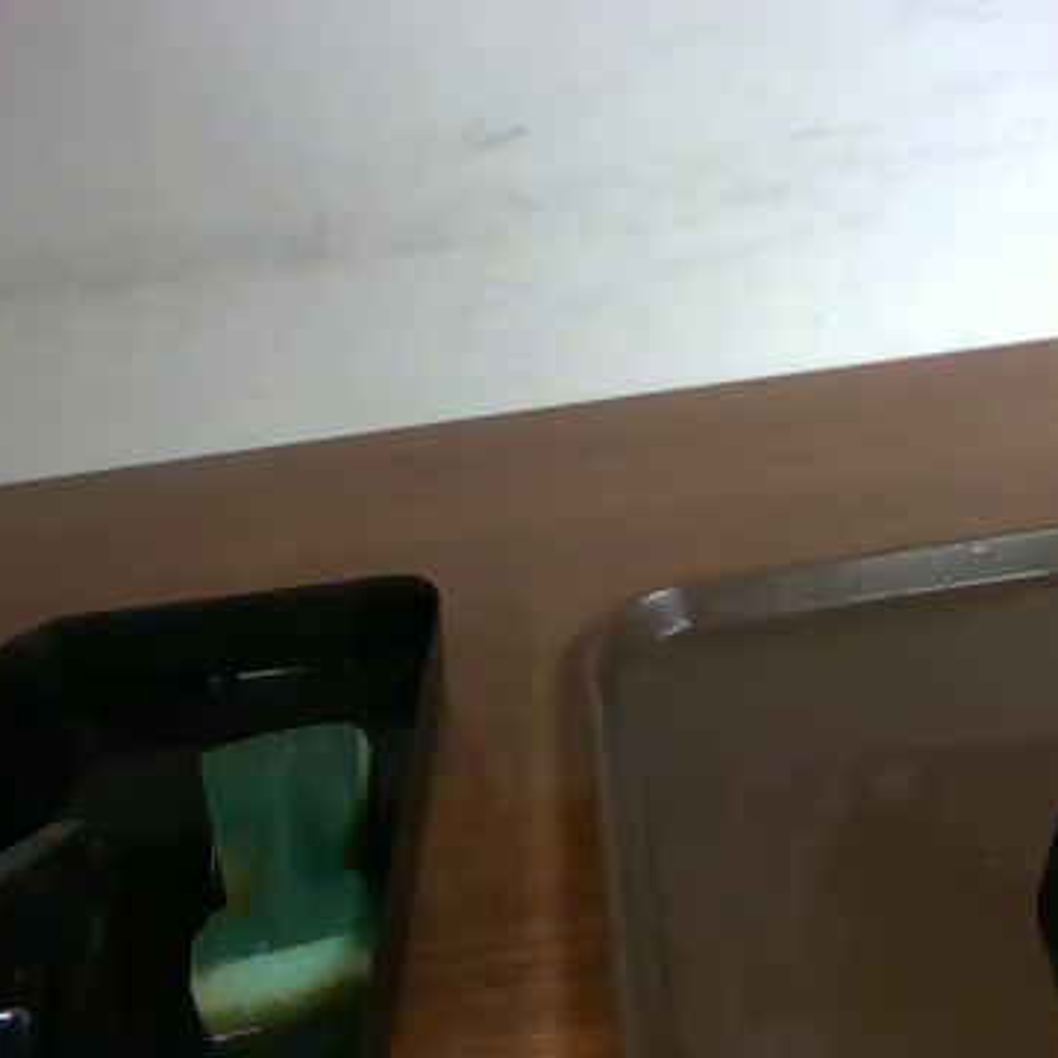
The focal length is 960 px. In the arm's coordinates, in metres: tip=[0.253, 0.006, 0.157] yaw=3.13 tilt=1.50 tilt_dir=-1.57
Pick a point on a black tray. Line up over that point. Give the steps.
Black tray: at (80, 724)
Going straight down, the gripper lands: below the image
Gap right in the image ≈ -0.235 m
Gap up in the image ≈ 0.236 m
Image right, in the arm's axes = (cos(yaw), sin(yaw)) = (cos(3.13), sin(3.13)) = (-1.000, 0.012)
Image up, in the arm's axes = (-sin(yaw), cos(yaw)) = (-0.012, -1.000)
Move = gap right · image right + gap up · image up = -0.235 · (-1.000, 0.012) + 0.236 · (-0.012, -1.000) = (0.232, -0.239) m
Target = tip + move = (0.253, 0.006) + (0.232, -0.239) = (0.485, -0.233) m
Length of the move = √(0.232² + (-0.239)²) = 0.333 m
Lined up to begin with (within 0.02 m)? 0.333 ≥ 0.02, so no
